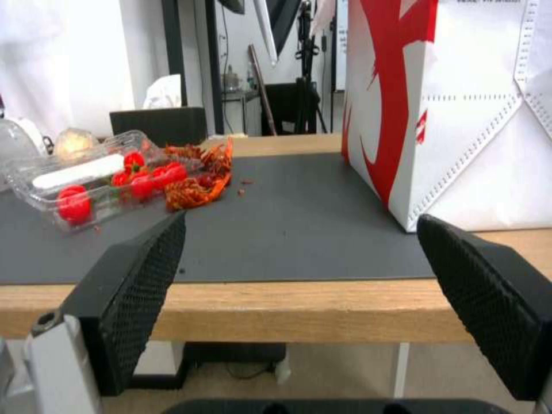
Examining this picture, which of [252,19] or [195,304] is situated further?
[252,19]

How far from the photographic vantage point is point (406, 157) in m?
0.26

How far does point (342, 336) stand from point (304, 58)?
1.90 meters

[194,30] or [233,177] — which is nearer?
[233,177]

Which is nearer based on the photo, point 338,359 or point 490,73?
point 490,73

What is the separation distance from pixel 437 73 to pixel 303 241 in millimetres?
160

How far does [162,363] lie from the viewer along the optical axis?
3.644 feet

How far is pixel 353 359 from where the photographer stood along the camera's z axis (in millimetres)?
1204

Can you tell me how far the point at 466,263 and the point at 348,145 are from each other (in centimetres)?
38.7

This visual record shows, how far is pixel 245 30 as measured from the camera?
2.66 metres

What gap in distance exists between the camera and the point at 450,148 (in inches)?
9.82

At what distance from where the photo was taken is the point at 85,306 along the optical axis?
0.07 meters

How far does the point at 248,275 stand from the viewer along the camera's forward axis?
0.755 ft

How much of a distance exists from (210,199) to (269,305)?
206mm

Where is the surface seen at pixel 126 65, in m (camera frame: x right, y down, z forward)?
(-0.438, -0.306, 0.807)

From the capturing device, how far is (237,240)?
282mm

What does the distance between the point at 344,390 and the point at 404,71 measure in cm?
105.2

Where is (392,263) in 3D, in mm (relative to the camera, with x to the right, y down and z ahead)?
(95, 35, 229)

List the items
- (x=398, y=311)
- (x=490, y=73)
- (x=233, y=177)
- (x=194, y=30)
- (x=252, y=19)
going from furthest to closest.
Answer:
(x=252, y=19) → (x=194, y=30) → (x=233, y=177) → (x=490, y=73) → (x=398, y=311)

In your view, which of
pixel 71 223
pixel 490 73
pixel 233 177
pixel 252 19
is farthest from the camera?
pixel 252 19

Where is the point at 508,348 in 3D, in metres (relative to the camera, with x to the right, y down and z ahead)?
(0.062, 0.029, 0.074)

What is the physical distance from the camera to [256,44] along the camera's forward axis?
2.69 m

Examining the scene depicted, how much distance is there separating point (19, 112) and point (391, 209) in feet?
3.63
